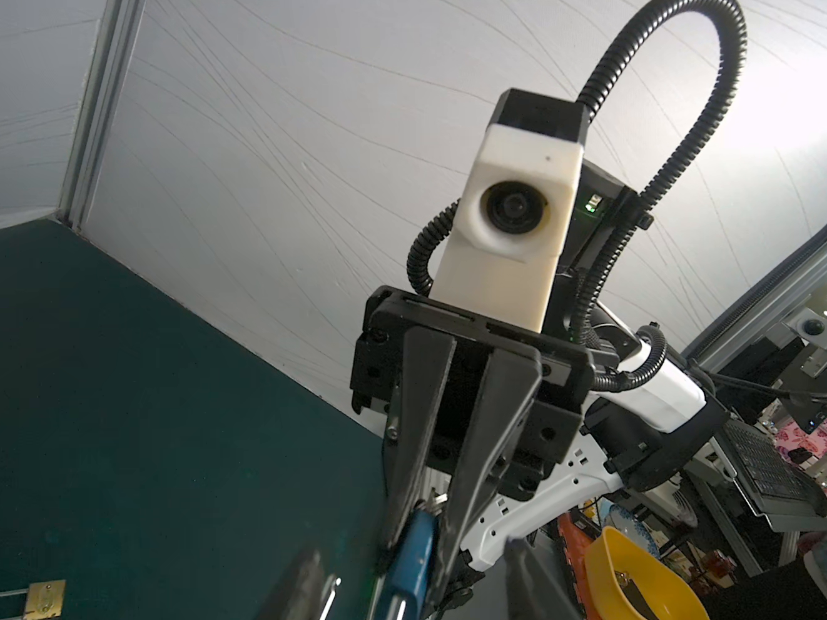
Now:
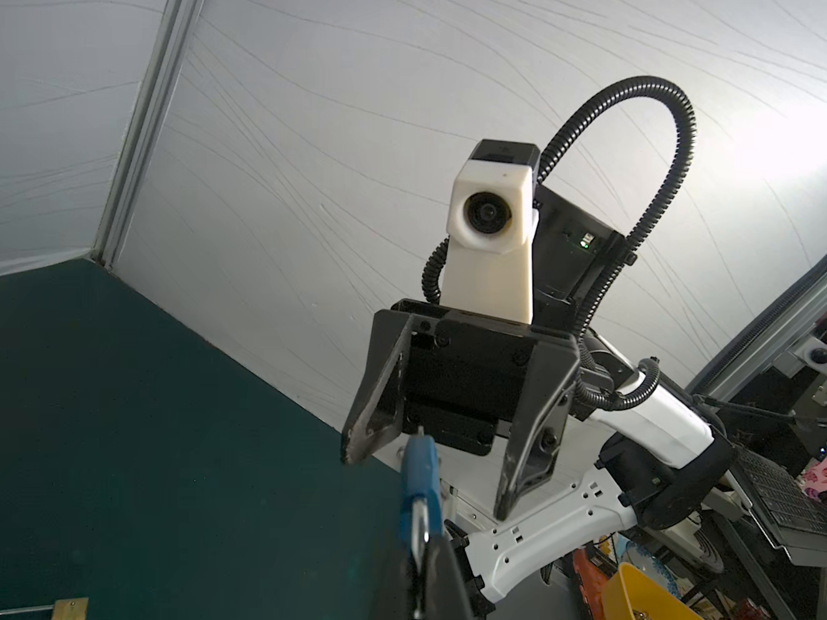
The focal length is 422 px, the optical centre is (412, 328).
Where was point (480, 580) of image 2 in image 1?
[468, 554]
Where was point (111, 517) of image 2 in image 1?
[87, 495]
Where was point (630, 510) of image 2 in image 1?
[616, 477]
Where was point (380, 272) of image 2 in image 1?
[368, 237]
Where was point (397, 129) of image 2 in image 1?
[385, 80]
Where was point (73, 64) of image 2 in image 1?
out of view
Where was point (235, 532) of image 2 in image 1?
[219, 507]
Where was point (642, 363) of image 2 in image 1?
[643, 330]
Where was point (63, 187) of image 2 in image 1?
[18, 139]
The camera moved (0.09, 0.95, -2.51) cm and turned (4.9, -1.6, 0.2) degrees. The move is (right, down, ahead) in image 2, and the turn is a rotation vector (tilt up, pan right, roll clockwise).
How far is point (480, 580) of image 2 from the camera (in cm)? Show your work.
Match in image 1: (468, 554)
Lens distortion: small, but non-square pixels can throw off triangulation
Depth ≈ 49.2 cm
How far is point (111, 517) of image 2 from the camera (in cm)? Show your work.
Match in image 1: (87, 495)
Lens distortion: small, but non-square pixels can throw off triangulation
Depth ≈ 47.1 cm
